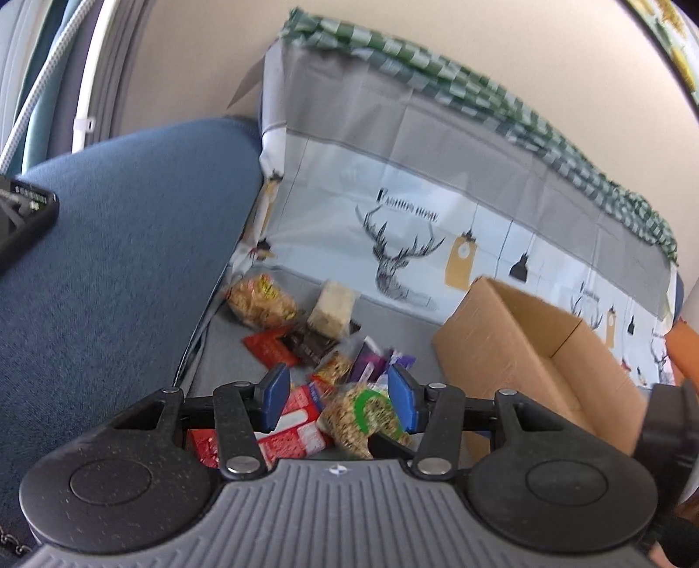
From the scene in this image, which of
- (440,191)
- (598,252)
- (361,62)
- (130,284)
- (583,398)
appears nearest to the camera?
(130,284)

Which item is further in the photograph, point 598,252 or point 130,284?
point 598,252

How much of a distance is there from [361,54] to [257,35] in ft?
1.041

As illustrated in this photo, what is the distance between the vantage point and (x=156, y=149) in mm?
253

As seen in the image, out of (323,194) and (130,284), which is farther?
(323,194)

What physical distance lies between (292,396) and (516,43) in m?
1.001

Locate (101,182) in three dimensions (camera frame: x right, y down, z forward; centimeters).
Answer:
(-16.0, -7.3, 16.4)

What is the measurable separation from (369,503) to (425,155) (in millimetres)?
655

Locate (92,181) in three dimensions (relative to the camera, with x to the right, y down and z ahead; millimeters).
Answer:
(-164, -73, 159)

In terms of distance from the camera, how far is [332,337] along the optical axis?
0.366 meters

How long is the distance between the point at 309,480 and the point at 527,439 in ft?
0.164

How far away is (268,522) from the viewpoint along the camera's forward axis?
0.146 ft

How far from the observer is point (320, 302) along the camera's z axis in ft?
1.243

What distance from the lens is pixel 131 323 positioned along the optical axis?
0.140 metres

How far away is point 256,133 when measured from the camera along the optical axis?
533mm

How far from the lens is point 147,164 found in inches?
8.63

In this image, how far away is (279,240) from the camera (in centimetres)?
56.8

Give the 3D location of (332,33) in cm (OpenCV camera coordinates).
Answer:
(-1.6, -47.1, 45.2)

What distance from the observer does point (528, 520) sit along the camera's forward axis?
0.129ft

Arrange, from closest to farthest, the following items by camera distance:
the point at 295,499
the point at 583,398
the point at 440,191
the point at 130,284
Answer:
the point at 295,499, the point at 130,284, the point at 583,398, the point at 440,191

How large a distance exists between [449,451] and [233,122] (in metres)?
0.613

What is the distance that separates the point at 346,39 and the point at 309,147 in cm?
22.8

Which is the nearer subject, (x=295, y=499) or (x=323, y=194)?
(x=295, y=499)
